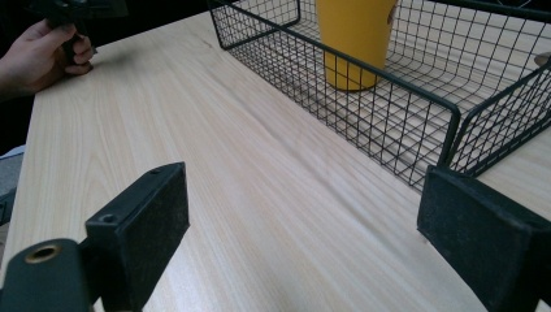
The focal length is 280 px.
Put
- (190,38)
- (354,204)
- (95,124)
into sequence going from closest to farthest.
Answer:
(354,204) < (95,124) < (190,38)

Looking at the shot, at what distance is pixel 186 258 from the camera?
0.614 feet

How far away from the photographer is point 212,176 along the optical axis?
23.9 cm

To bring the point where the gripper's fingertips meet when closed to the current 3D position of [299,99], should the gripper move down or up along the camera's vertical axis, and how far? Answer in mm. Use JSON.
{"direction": "up", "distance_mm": 67}

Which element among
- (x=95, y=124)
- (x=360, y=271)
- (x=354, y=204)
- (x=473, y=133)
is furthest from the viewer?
(x=95, y=124)

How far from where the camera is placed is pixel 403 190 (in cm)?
20.0

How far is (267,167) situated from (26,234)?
198mm

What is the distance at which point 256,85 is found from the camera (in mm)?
339

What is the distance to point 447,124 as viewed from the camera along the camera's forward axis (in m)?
0.24

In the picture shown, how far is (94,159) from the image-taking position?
28.1 cm

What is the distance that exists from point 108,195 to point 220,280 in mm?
135

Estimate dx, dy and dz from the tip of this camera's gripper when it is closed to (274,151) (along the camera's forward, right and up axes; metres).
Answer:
(0.138, -0.009, 0.010)

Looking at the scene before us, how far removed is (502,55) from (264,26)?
13.23 inches

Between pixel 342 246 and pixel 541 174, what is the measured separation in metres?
0.15

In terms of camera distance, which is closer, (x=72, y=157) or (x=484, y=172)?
(x=484, y=172)

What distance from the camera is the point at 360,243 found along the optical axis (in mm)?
176

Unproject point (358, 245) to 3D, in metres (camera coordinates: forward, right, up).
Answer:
(0.176, 0.052, -0.056)

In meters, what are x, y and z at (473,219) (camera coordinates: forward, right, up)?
(0.073, 0.051, -0.016)

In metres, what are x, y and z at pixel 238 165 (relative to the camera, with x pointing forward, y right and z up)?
(0.244, -0.032, -0.009)

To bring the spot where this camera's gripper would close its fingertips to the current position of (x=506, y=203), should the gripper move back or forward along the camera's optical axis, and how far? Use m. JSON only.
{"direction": "back", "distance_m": 0.045}

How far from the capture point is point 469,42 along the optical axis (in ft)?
1.11

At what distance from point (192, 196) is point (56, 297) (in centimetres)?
18.3

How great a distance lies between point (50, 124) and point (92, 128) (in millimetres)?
71

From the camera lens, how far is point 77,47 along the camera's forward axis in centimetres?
42.4

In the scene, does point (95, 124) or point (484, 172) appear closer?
point (484, 172)

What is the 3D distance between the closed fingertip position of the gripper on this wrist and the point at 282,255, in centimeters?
8.7

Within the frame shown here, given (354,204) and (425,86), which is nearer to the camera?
(354,204)
